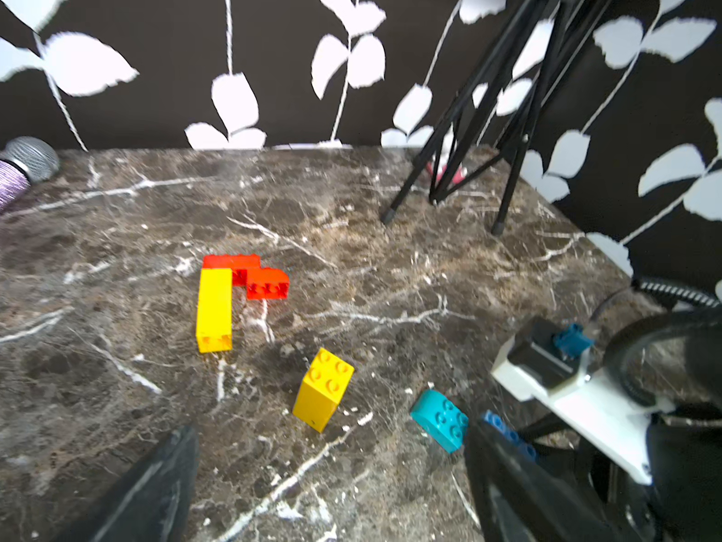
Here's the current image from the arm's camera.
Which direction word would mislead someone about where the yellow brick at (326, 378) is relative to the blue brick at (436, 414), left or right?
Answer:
right
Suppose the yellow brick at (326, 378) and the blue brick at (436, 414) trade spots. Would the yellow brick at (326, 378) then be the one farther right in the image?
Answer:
yes
